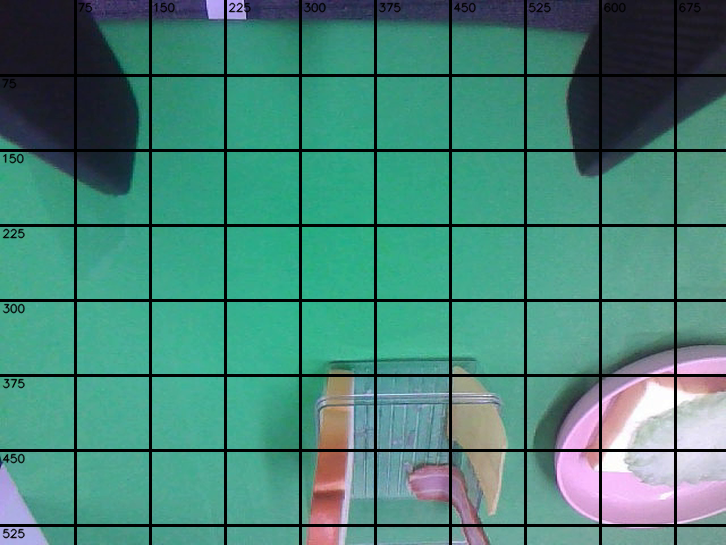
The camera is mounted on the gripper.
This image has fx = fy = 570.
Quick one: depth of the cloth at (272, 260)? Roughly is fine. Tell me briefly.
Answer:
15 inches or so.
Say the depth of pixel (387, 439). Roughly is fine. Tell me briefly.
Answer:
Depth: 19 inches.
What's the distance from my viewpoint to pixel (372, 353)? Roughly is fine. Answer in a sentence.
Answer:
The depth is 17 inches.
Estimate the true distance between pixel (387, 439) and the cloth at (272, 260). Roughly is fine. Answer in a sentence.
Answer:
It's about 8 inches.
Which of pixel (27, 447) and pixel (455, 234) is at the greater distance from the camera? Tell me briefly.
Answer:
Farther: pixel (27, 447)
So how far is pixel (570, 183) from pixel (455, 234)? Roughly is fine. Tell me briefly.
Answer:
~3 inches
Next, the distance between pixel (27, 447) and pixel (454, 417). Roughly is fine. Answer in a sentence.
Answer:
They're about 14 inches apart.
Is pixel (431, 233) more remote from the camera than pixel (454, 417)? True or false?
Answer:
false
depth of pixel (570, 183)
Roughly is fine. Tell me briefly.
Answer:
14 inches, roughly.
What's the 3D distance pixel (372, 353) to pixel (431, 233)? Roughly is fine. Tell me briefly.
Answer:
4 inches
